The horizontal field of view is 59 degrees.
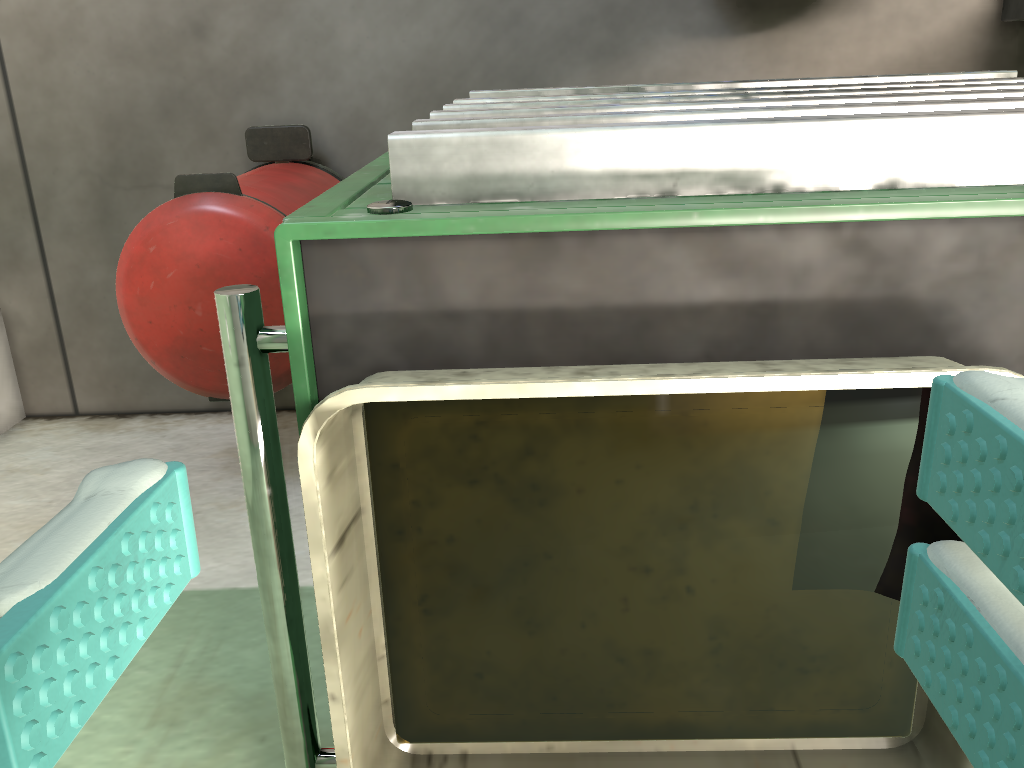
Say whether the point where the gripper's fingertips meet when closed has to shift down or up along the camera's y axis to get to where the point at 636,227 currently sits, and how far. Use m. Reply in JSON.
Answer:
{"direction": "up", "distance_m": 0.092}

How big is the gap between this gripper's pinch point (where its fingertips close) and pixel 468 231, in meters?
0.300

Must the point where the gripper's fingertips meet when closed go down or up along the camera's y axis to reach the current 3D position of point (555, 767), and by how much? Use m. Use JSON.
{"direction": "down", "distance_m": 0.191}

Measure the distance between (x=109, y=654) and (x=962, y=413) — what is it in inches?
4.35

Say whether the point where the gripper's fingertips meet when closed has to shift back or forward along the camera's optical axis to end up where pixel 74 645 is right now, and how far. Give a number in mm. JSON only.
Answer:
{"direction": "back", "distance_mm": 26}

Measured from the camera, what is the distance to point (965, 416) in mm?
115

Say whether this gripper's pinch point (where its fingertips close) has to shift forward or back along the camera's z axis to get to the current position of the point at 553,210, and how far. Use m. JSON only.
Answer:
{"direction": "forward", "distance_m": 0.291}

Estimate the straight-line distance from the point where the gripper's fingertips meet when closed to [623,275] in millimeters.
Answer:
312

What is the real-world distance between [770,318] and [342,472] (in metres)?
0.217

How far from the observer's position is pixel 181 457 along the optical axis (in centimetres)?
132.7

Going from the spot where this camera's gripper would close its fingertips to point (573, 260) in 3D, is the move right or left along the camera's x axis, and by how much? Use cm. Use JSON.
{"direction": "right", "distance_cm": 2.4}

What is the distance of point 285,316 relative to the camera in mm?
429

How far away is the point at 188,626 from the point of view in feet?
3.028

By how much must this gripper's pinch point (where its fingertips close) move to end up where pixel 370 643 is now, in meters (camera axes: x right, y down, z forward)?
(-0.080, 0.116, 0.357)

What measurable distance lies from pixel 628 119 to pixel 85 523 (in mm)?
461

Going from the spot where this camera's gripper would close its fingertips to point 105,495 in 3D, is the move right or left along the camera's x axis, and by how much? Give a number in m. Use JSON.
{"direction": "left", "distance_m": 0.059}

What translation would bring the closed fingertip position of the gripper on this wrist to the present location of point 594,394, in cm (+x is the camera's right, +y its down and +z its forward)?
(3.0, -1.7, 25.9)

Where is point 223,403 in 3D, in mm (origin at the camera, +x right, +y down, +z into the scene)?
(-472, 32, 1492)

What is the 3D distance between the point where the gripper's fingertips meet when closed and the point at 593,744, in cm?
43.0

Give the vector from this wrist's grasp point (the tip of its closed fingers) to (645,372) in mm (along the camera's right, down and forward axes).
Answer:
(56, -27, 292)
